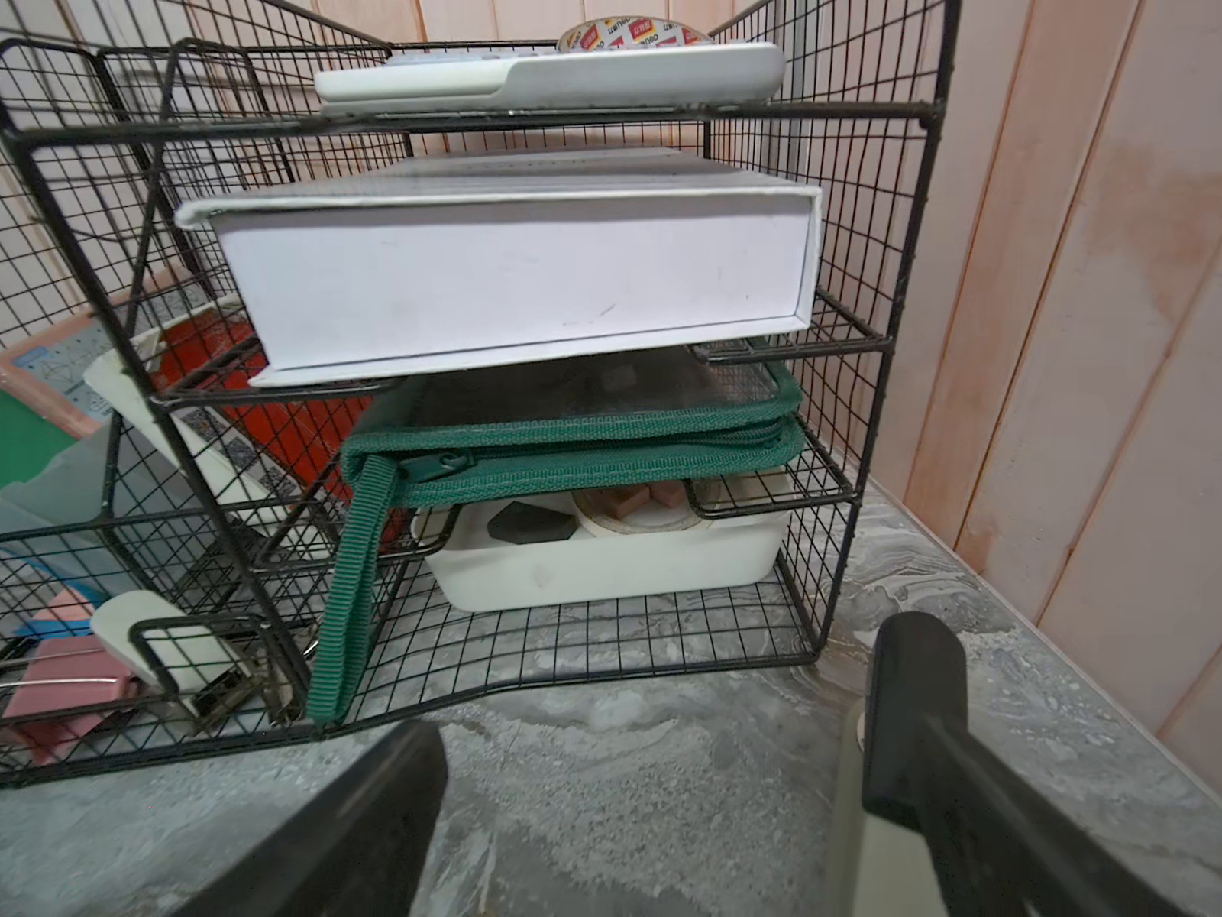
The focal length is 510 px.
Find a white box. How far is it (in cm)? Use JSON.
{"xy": [454, 262], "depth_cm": 14.5}
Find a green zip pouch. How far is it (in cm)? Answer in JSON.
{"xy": [642, 415], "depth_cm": 19.7}
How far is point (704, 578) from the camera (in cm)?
25.5
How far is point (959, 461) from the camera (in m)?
0.358
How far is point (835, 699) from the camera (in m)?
0.232
